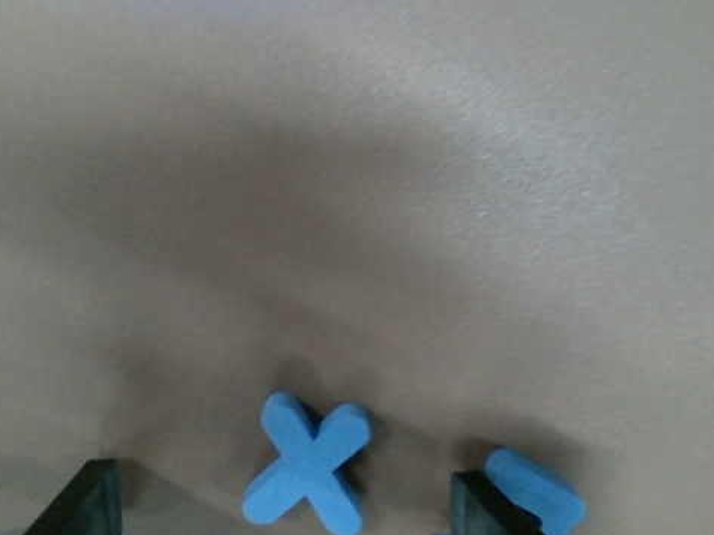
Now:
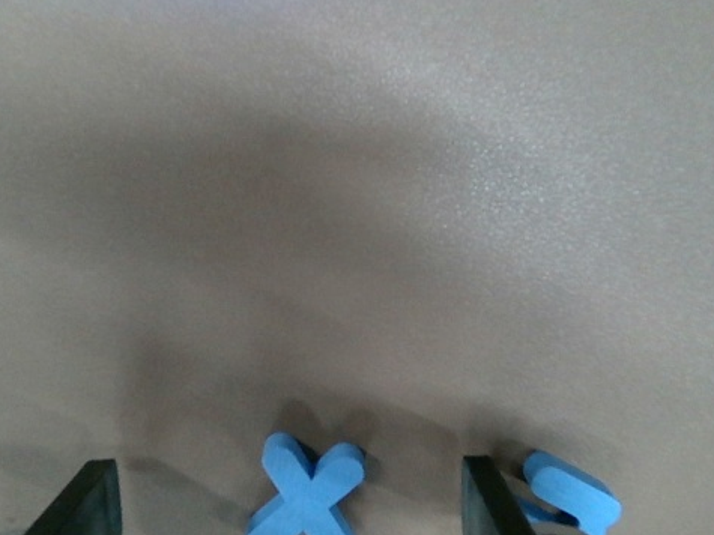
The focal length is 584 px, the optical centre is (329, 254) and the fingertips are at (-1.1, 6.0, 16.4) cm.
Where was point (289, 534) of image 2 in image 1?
[290, 498]
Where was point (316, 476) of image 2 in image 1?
[319, 438]
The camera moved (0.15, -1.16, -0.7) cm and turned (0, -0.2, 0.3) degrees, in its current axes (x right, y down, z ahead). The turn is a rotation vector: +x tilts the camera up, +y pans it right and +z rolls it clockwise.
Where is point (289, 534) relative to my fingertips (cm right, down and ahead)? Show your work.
Match in image 1: (290, 498)
Lens distortion: small
With the camera's turn undone = (290, 498) rotated by (0, 0.2, -0.3) degrees = (293, 498)
Shift in y = 498 - 534 = -36 px
Pixels from centre = 498 - 254 = 244 px
Depth = (focal length * move down - pixels from centre * move ahead) / shift = (584 * (-1.16) - 244 * (-0.7)) / (-36) = (-677.44 - (-170.8)) / (-36) = -506.64 / (-36) = 14.1 cm
Right of the camera = (x - centre x) * depth / focal length = (289 - 329) * 14.1 / 584 = -1.0 cm
Down from the camera = (y - centre y) * depth / focal length = (534 - 254) * 14.1 / 584 = 6.8 cm
From the fingertips = (right, down, depth) - fingertips = (-1.0, 6.8, 14.1) - (-1.1, 6.0, 16.4) = (0.1, 0.8, -2.3) cm
If I closed now, would that point be between the fingertips? yes
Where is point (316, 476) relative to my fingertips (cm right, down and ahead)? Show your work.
Match in image 1: (319, 438)
Lens distortion: small
With the camera's turn undone = (319, 438) rotated by (0, 0.2, -0.3) degrees = (322, 438)
Shift in y = 438 - 476 = -38 px
Pixels from centre = 438 - 254 = 184 px
Depth = (focal length * move down - pixels from centre * move ahead) / shift = (584 * (-1.16) - 184 * (-0.7)) / (-38) = (-677.44 - (-128.8)) / (-38) = -548.64 / (-38) = 14.4 cm
Right of the camera = (x - centre x) * depth / focal length = (316 - 329) * 14.4 / 584 = -0.3 cm
Down from the camera = (y - centre y) * depth / focal length = (476 - 254) * 14.4 / 584 = 5.5 cm
From the fingertips = (right, down, depth) - fingertips = (-0.3, 5.5, 14.4) - (-1.1, 6.0, 16.4) = (0.8, -0.5, -2.0) cm
If I closed now, would that point be between the fingertips? yes
